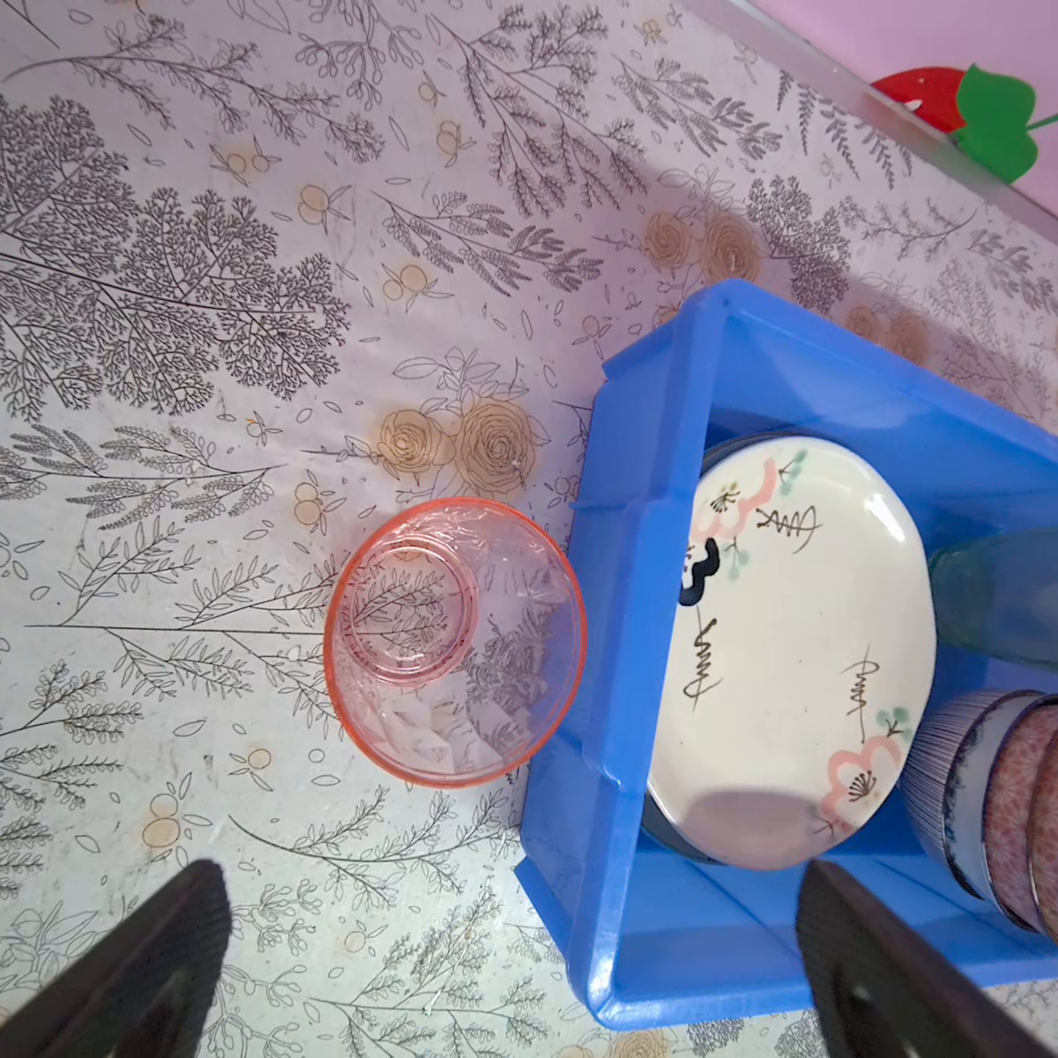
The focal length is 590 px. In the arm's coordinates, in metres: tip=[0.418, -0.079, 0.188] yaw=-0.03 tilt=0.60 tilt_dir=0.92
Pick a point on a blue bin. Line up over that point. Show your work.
Blue bin: pixel (674, 935)
Going straight down, the gripper lands at: (361, 683)
Offset right in the image: about 0.116 m
Offset up in the image: about -0.093 m
Image right, in the arm's axes = (cos(yaw), sin(yaw)) = (cos(-0.03), sin(-0.03)) = (1.000, -0.030)
Image up, in the arm's axes = (-sin(yaw), cos(yaw)) = (0.030, 1.000)
Move = offset right * image right + offset up * image up = 0.116 * (1.000, -0.030) + (-0.093) * (0.030, 1.000) = (0.113, -0.096) m
Goal = tip + move = (0.418, -0.079) + (0.113, -0.096) = (0.531, -0.175) m
Length of the move = sqrt(0.113^2 + (-0.096)^2) = 0.148 m
Lined up before moving (within 0.02 m)? 0.148 >= 0.02, so no
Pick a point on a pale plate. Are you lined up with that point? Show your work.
Pale plate: pixel (802, 644)
Going straight down, the gripper lands at: (361, 683)
Offset right in the image: about 0.224 m
Offset up in the image: about 0.009 m
Image right, in the arm's axes = (cos(yaw), sin(yaw)) = (cos(-0.03), sin(-0.03)) = (1.000, -0.030)
Image up, in the arm's axes = (-sin(yaw), cos(yaw)) = (0.030, 1.000)
Move = offset right * image right + offset up * image up = 0.224 * (1.000, -0.030) + 0.009 * (0.030, 1.000) = (0.224, 0.002) m
Goal = tip + move = (0.418, -0.079) + (0.224, 0.002) = (0.642, -0.077) m
Length of the move = sqrt(0.224^2 + 0.002^2) = 0.224 m
Lined up (within 0.02 m)? 0.224 >= 0.02, so no
